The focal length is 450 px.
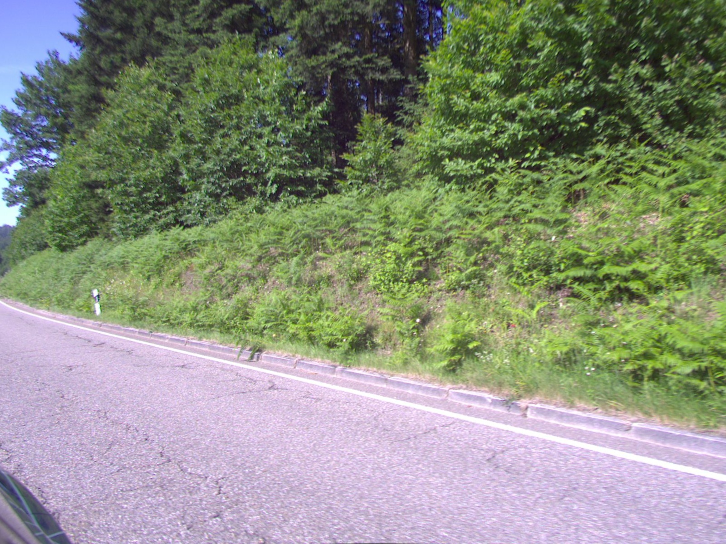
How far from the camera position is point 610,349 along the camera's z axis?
501cm

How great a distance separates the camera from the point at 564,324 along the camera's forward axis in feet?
19.0

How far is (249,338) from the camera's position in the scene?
9449mm

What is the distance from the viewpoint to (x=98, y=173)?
26.0 metres

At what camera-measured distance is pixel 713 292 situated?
4.92 meters

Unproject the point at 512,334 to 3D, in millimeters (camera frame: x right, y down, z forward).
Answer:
(2038, 830, 6101)

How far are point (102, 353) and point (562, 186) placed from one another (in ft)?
33.2

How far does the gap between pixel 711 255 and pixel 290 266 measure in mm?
8388

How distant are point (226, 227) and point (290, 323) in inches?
276

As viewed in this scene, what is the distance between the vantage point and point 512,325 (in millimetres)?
6219

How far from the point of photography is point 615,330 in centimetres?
518

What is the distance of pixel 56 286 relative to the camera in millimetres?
24351

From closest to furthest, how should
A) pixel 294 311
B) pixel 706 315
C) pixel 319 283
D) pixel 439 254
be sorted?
pixel 706 315 < pixel 439 254 < pixel 294 311 < pixel 319 283

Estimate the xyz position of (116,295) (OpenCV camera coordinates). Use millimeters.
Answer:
(-8530, 803, 16017)

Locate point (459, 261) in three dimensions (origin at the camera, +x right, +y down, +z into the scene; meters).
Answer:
(1.64, -0.17, 7.60)

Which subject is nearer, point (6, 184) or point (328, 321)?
point (328, 321)

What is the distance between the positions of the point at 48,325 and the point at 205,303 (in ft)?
33.0

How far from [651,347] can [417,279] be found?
3952mm

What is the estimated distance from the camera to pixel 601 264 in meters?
5.41

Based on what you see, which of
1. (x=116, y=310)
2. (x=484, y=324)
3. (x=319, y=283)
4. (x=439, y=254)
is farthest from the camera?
(x=116, y=310)

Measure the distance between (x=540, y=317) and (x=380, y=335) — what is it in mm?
2642

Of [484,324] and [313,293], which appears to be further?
[313,293]
